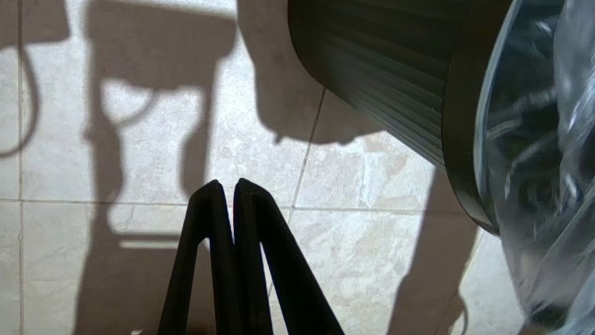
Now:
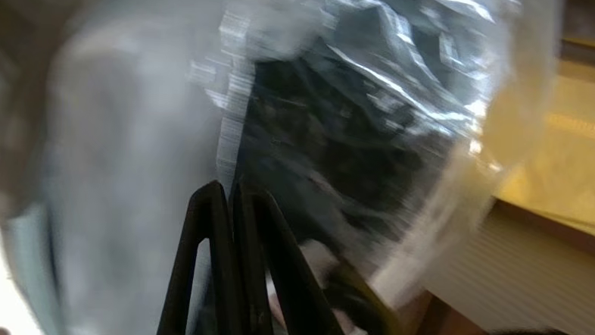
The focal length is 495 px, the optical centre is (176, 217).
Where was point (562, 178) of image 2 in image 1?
out of view
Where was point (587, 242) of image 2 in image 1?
out of view
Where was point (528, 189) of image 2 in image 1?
out of view
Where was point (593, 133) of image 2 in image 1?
out of view
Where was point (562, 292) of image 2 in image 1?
out of view
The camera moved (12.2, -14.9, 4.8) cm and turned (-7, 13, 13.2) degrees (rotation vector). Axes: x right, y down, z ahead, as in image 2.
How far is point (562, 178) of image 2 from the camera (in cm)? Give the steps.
Match in image 1: out of view, so can't triangulate
Estimated depth ≈ 51.7 cm
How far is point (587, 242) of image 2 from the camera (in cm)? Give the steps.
Match in image 1: out of view, so can't triangulate
Estimated depth ≈ 64.2 cm
